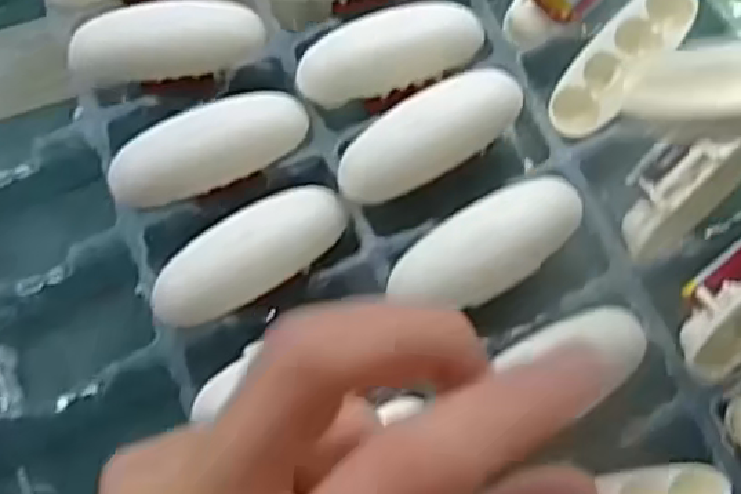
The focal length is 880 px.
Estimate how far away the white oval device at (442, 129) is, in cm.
29.3
